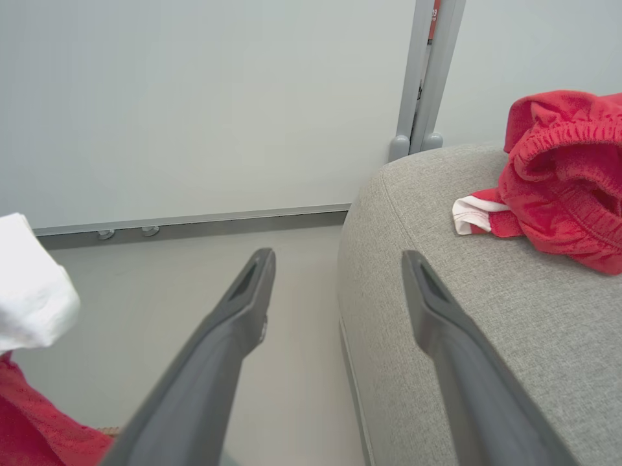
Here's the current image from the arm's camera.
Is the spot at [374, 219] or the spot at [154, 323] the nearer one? the spot at [374, 219]
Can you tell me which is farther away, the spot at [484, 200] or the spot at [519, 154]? the spot at [484, 200]
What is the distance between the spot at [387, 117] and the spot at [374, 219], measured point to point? 35.0 cm
